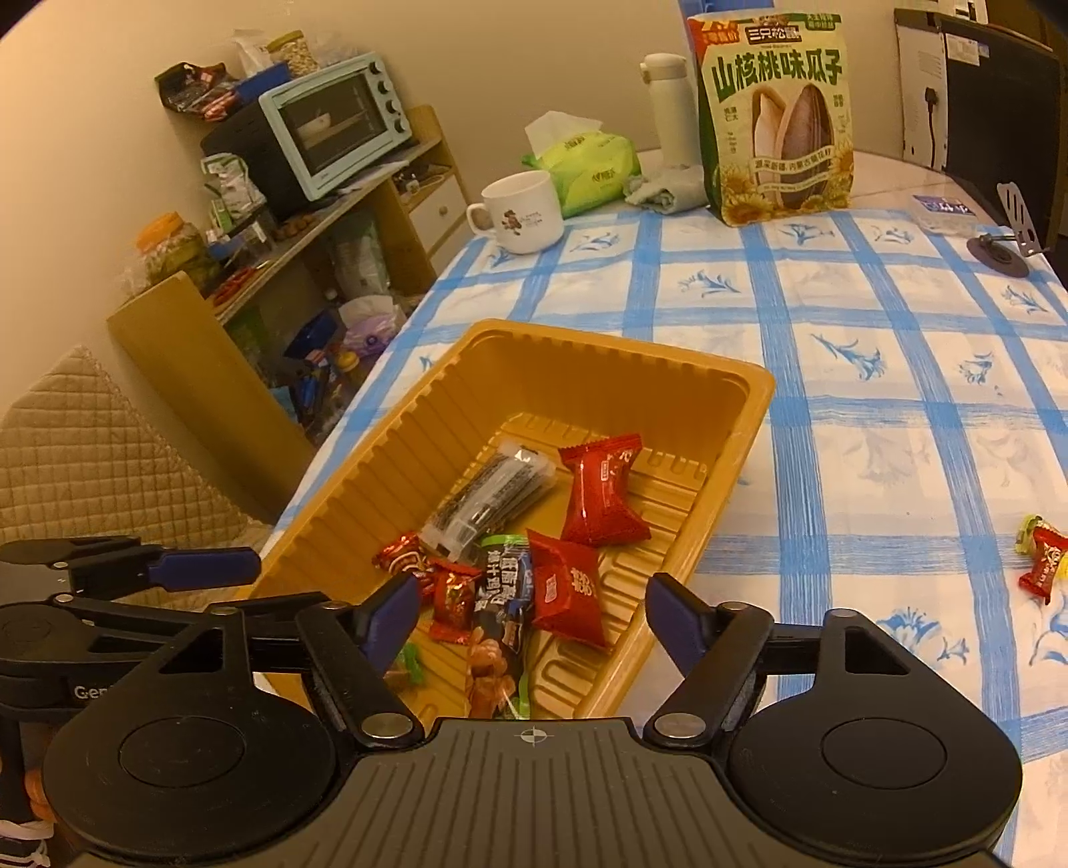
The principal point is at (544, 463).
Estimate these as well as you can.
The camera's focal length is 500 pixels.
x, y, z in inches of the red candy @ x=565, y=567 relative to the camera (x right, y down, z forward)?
(0.6, 2.0, 9.4)

